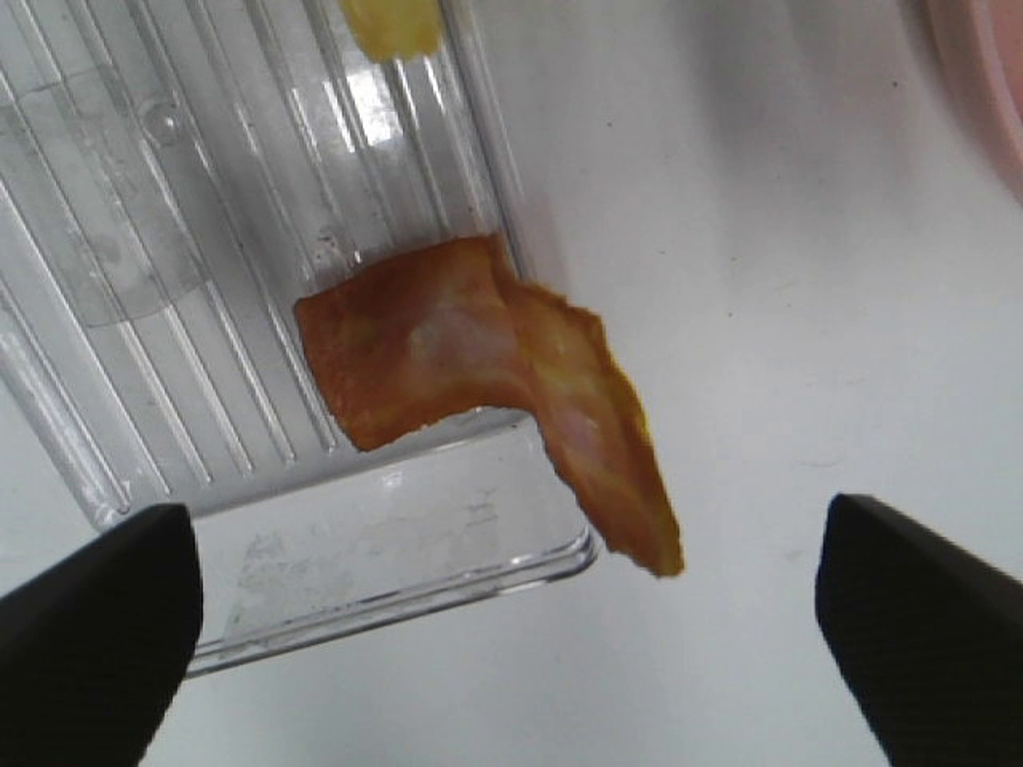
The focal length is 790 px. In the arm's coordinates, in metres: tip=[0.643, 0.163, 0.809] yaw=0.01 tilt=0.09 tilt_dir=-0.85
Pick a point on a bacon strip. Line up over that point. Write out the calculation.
Bacon strip: at (432, 336)
Where the gripper would land: (487, 355)
Offset right in the image ≈ -0.013 m
Offset up in the image ≈ 0.004 m
Image right, in the arm's axes = (cos(yaw), sin(yaw)) = (cos(0.01), sin(0.01)) = (1.000, 0.010)
Image up, in the arm's axes = (-sin(yaw), cos(yaw)) = (-0.010, 1.000)
Move = offset right * image right + offset up * image up = -0.013 * (1.000, 0.010) + 0.004 * (-0.010, 1.000) = (-0.013, 0.004) m
Goal = tip + move = (0.643, 0.163) + (-0.013, 0.004) = (0.630, 0.167) m
Length of the move = sqrt((-0.013)^2 + 0.004^2) = 0.014 m
Lined up before moving (within 0.02 m)? 0.014 < 0.02, so yes
